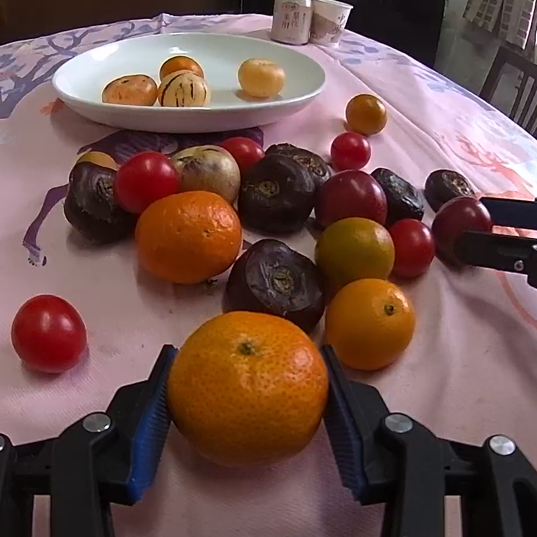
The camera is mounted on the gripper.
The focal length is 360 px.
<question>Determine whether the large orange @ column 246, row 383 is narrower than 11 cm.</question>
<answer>yes</answer>
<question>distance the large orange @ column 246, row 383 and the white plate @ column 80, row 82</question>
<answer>about 32.8 cm</answer>
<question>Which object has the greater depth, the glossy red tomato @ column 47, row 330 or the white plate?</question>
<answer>the white plate</answer>
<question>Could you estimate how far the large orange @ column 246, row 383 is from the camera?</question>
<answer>about 8.5 cm</answer>
